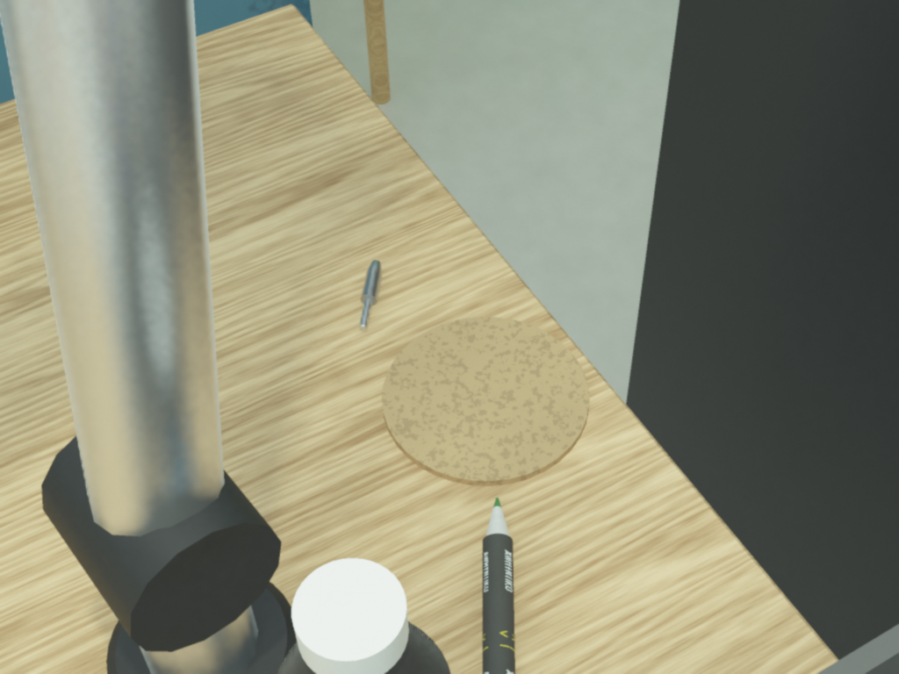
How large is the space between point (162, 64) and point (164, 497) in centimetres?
14.4

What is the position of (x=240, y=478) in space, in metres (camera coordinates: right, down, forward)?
(-0.091, 0.062, 0.574)

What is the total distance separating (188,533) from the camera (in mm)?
391

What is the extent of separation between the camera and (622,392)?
1563mm

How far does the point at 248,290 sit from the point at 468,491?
0.159 metres

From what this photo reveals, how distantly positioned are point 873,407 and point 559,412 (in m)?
0.481

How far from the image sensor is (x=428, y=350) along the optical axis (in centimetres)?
61.3

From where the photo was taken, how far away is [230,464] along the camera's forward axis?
0.579 meters

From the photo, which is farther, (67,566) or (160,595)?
(67,566)

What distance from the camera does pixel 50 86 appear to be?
28.3cm

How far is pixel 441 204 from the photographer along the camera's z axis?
0.682 meters

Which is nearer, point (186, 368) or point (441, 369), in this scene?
point (186, 368)

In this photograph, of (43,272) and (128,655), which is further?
(43,272)

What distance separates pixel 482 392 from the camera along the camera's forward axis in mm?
597

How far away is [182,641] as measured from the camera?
41.9 centimetres

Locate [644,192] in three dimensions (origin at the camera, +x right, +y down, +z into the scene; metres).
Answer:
(0.263, -0.195, 1.783)

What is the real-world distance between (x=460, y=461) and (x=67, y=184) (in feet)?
0.983
